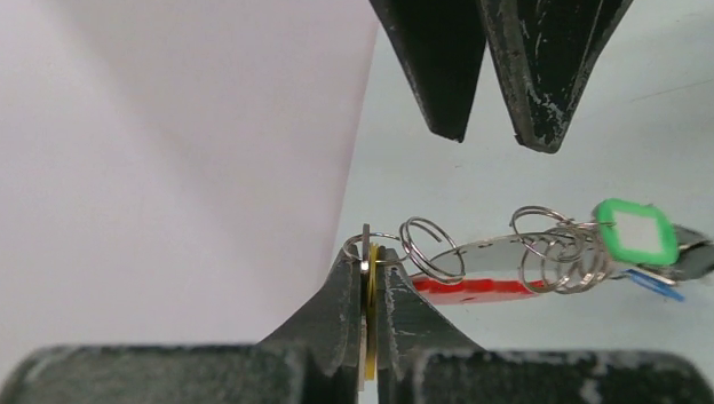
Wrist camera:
The estimated depth of the surface at (260, 223) from the camera is 66.8 cm.
Straight-line distance, the surface at (50, 109) to the surface at (152, 316): 26.0 cm.
The camera is separated from the surface at (228, 333) by 64.4 cm.
Comparing how far the surface at (371, 109) and the surface at (90, 23) are from the camera, the farther is the surface at (371, 109).
The surface at (50, 109) lies at roughly 54.8 cm from the camera.
The surface at (371, 109) lies at a distance from the surface at (90, 23) of about 36.4 cm.
Relative to the camera, the surface at (596, 308) sits at a depth of 36.4 cm.
Taking depth into account, the surface at (260, 223) and the surface at (228, 333) are 14.7 cm apart.
